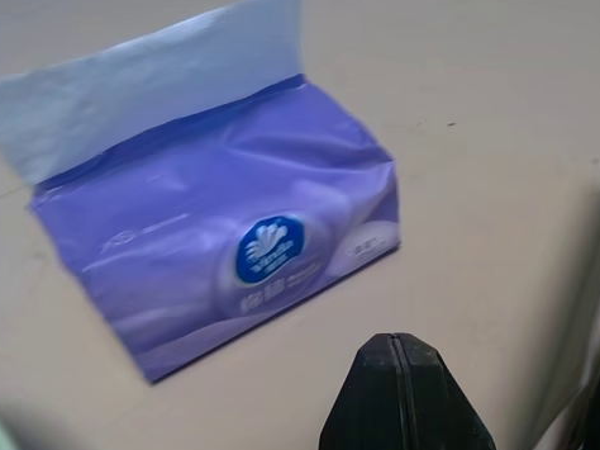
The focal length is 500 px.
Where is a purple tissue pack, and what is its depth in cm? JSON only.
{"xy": [232, 245], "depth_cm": 16.1}
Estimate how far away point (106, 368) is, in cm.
19.0
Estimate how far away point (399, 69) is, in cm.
34.3
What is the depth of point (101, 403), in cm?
17.9
